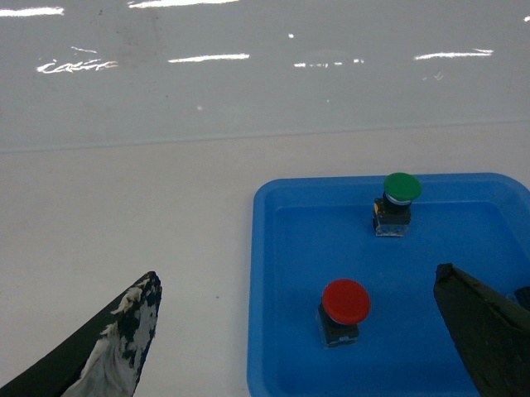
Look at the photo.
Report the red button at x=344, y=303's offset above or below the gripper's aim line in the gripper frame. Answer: Down by 12.8 cm
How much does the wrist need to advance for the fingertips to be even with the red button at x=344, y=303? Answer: 11.4 cm
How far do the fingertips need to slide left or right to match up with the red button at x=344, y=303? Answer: Right by 5.0 cm
